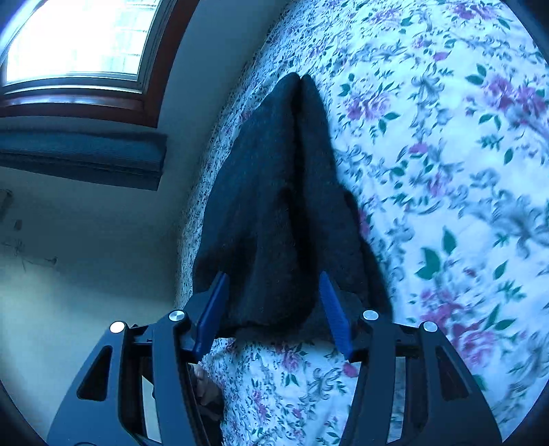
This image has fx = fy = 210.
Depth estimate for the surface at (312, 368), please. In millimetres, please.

136

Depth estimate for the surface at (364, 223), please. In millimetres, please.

130

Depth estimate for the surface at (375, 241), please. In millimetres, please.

120

